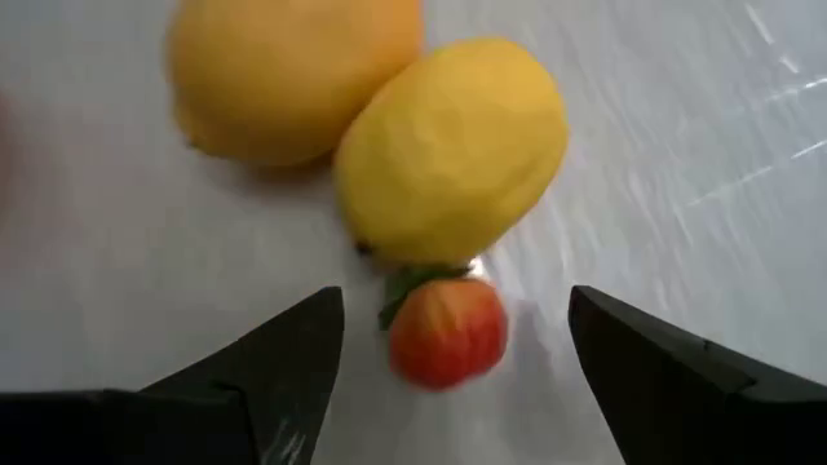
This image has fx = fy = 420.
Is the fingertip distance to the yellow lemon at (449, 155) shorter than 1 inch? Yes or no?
no
